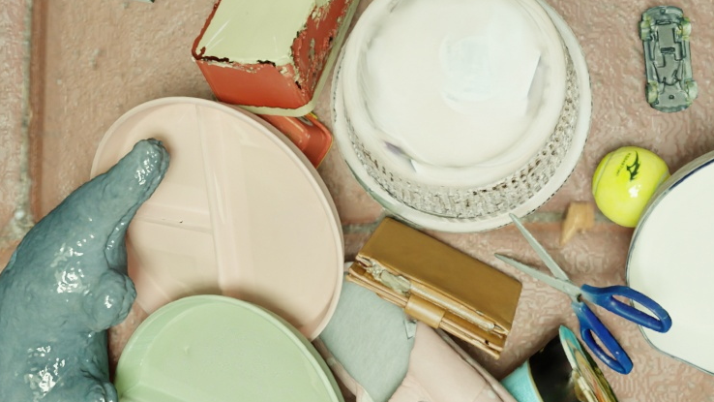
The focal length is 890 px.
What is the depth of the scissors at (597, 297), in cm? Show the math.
Opposite edges: (510, 215), (669, 329)
Physical size parallel to the image plane ≈ 15.5 cm
Apparent size = √((669 − 510)² + (329 − 215)²) = 196 px
Distance = focal length × physical size ÷ apparent size = 890 × 15.5 ÷ 196 = 70.4 cm
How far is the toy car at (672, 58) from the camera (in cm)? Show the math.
Opposite edges: (662, 5), (673, 112)
Physical size parallel to the image plane ≈ 9.1 cm
Apparent size = √((673 − 662)² + (112 − 5)²) = 108 px
Distance = focal length × physical size ÷ apparent size = 890 × 9.1 ÷ 108 = 75.0 cm
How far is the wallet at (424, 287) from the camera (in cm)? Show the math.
Opposite edges: (360, 248), (512, 324)
Physical size parallel to the image plane ≈ 13.4 cm
Apparent size = √((512 − 360)² + (324 − 248)²) = 170 px
Distance = focal length × physical size ÷ apparent size = 890 × 13.4 ÷ 170 = 70.2 cm
